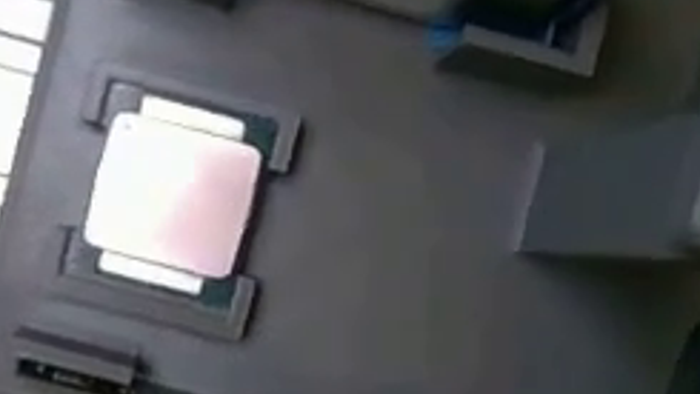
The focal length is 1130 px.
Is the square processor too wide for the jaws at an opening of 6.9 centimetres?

No.

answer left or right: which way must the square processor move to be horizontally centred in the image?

Right.

